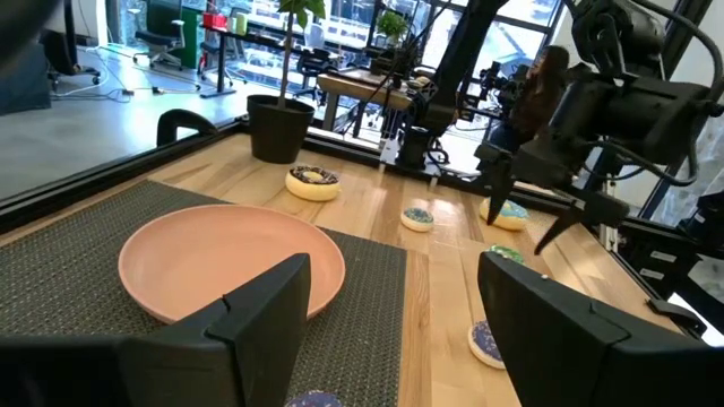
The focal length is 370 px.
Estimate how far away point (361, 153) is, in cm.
77.2
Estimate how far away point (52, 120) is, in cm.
289.2
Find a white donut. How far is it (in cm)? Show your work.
Position in the image: (312, 182)
Opposite edges: (285, 183), (338, 183)
Size in the image = 338 - 285 = 53 px
True size ≈ 7.9 cm
Distance = focal length * true size / size in the image = 370 * 7.9 / 53 = 55.2 cm
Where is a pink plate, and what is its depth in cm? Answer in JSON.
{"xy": [199, 250], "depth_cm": 36.2}
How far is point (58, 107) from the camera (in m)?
3.146
